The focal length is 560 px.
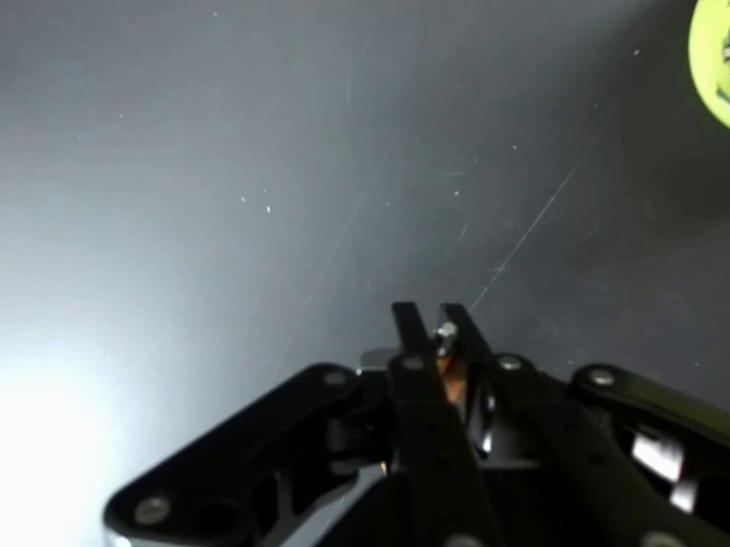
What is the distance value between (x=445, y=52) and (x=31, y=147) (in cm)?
20.6

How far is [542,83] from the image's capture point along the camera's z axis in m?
0.224

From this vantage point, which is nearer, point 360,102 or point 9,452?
point 360,102

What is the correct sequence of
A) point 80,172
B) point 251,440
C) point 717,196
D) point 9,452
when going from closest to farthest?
point 251,440 < point 717,196 < point 80,172 < point 9,452

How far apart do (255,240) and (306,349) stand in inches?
2.41

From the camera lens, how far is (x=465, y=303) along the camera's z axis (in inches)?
10.17

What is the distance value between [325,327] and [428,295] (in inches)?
2.12

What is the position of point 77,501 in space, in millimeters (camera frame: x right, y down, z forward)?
(-185, 147, 348)

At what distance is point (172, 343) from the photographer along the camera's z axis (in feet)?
0.967

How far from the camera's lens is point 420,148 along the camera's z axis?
0.239 meters

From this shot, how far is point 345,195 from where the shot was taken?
0.252 meters

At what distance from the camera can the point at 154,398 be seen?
309 mm

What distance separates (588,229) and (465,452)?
0.564 ft

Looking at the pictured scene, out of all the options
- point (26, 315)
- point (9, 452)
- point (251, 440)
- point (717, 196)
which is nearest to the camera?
point (251, 440)

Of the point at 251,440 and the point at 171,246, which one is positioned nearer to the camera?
the point at 251,440

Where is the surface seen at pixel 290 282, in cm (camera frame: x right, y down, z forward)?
(-3.6, 0.4, 27.1)

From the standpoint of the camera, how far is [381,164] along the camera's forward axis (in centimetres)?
24.4

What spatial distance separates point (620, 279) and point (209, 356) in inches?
7.94

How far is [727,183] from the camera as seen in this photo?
0.224 metres

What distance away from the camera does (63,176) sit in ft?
0.897

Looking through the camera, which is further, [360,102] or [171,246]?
[171,246]

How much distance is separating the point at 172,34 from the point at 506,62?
0.143 meters

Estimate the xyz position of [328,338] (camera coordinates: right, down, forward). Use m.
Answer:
(-0.018, 0.032, 0.277)
